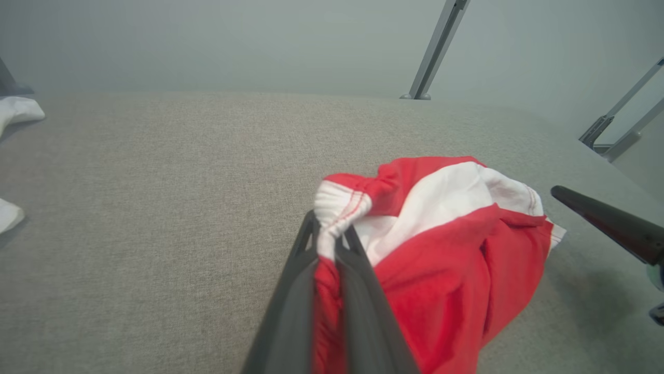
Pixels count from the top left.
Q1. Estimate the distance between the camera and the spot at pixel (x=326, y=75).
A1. 65.4 centimeters.

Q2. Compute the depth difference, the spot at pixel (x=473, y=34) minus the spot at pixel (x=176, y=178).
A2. 44.8 centimeters.

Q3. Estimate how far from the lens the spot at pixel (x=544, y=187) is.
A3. 31.1 centimeters.

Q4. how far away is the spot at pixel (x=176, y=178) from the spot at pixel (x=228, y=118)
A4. 10.9 centimeters.

